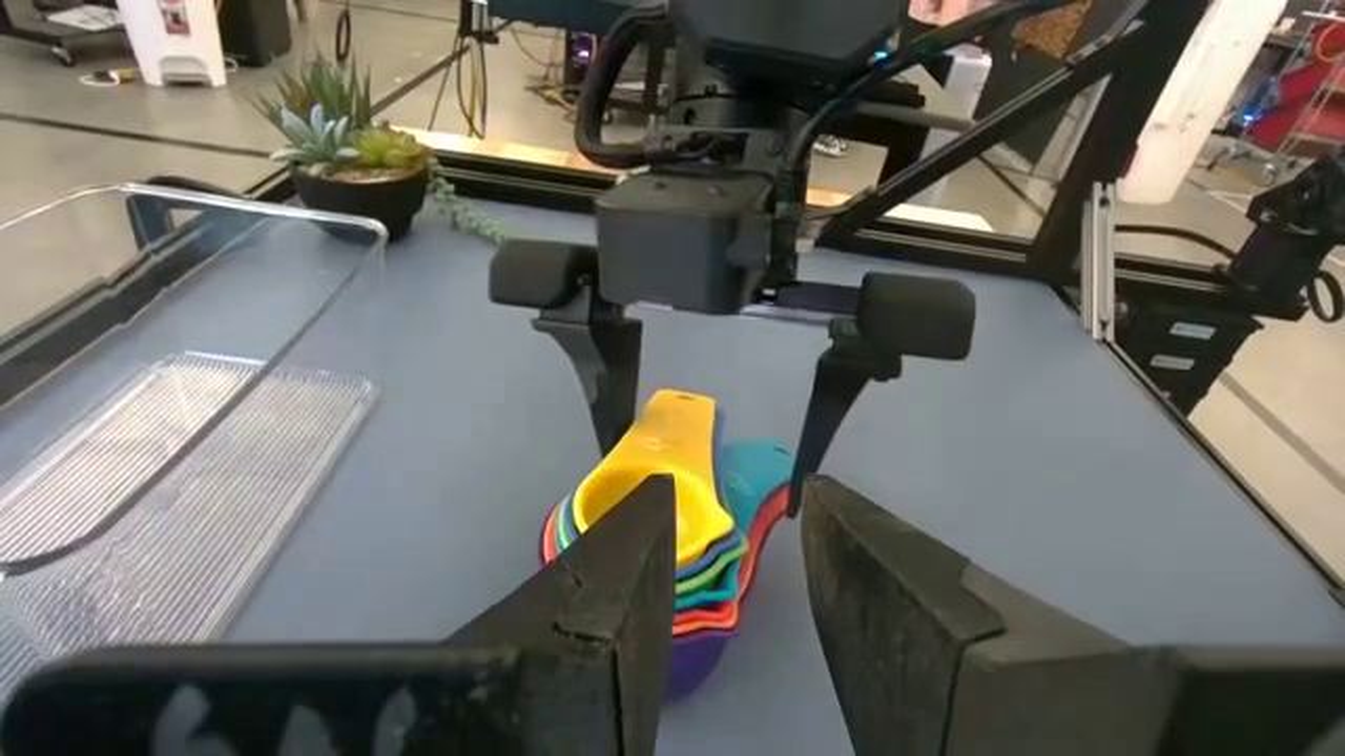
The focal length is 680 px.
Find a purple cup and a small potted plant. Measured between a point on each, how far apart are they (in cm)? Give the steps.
Purple cup: at (698, 647), depth ≈ 25.7 cm
Small potted plant: at (366, 171), depth ≈ 50.3 cm
Gap across the image ≈ 35.2 cm
Depth gap = 50.3 − 25.7 = 24.6 cm
Straight-line distance = √(gap across the image² + depth gap²) = √(35.2² + 24.6²) = 42.9 cm
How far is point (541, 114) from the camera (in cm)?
339.9
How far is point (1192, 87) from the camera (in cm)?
319.2
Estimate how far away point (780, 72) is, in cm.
19.4
